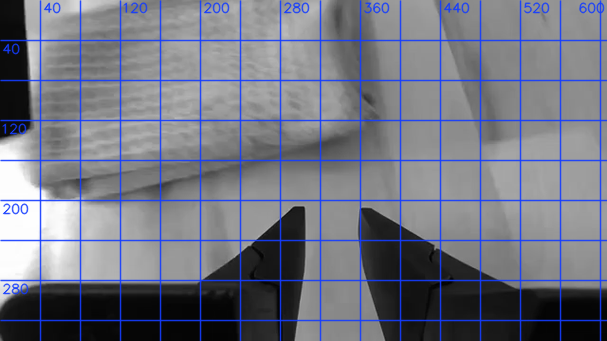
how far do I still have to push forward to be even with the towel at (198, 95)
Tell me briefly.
Roughly 5.2cm ahead of the tips.
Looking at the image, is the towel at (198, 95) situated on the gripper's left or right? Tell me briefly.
Left, judging by the image.
